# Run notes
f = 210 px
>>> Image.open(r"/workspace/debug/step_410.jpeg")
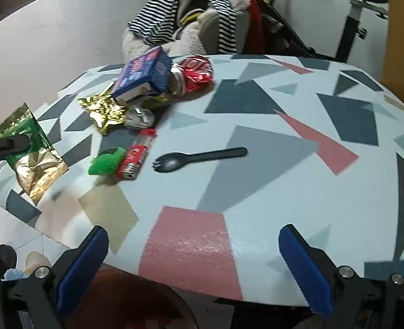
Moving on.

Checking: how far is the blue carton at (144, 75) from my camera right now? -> 266 millimeters
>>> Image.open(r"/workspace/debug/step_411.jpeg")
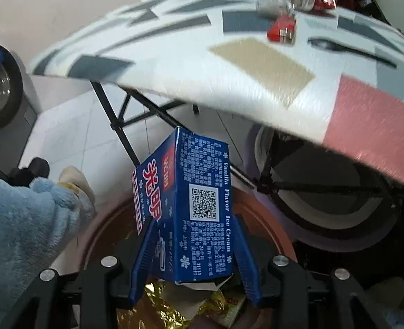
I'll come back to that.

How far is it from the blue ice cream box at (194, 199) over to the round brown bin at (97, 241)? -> 201 millimeters
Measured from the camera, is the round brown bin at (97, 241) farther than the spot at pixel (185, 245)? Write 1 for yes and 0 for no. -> 1
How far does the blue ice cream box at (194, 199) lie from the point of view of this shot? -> 109 millimeters
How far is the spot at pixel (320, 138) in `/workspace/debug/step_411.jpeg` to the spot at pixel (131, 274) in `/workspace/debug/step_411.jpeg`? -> 108 millimeters
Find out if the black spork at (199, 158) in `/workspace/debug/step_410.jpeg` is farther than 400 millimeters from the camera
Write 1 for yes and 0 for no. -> 0
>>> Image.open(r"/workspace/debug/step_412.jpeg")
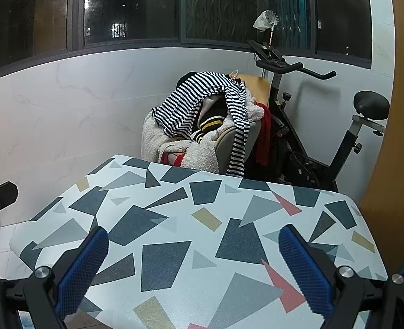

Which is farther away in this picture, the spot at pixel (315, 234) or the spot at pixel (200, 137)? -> The spot at pixel (200, 137)
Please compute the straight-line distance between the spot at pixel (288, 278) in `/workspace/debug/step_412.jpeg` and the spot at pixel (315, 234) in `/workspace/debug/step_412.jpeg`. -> 171 millimeters
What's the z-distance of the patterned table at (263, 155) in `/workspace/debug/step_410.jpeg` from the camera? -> 222 millimeters
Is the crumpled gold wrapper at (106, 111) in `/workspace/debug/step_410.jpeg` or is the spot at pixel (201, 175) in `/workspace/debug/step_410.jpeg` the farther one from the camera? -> The crumpled gold wrapper at (106, 111) in `/workspace/debug/step_410.jpeg`
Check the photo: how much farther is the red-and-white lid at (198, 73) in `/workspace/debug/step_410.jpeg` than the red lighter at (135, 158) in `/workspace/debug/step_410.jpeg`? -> 123 millimeters
